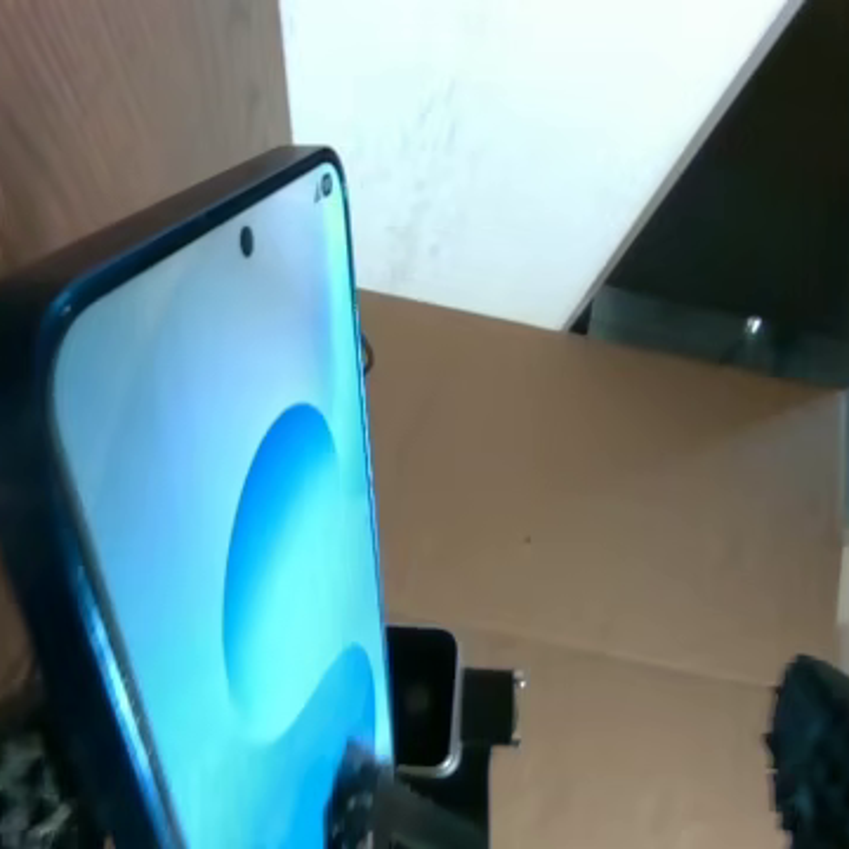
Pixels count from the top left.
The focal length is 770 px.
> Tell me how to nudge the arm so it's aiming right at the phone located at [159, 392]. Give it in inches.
left 1.1 inches, up 1.7 inches
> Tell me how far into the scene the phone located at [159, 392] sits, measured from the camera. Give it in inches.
approx. 2.8 inches
